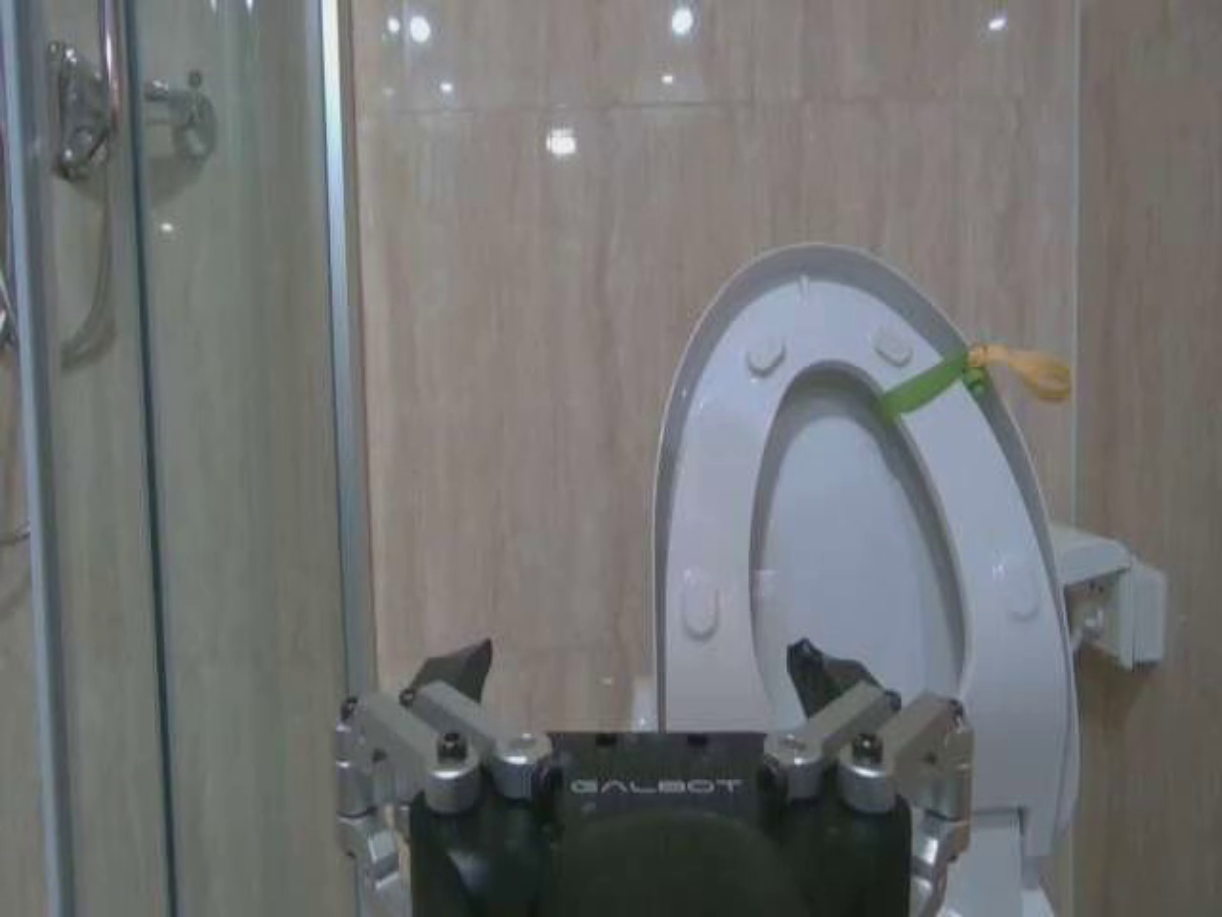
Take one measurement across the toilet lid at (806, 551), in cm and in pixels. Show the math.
Real size ≈ 37.5 cm
Edges: (655, 551), (1049, 551)
Size in pixels = 1049 - 655 = 394 px
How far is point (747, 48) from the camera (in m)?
0.930
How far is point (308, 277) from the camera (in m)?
0.847
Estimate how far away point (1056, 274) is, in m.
0.938
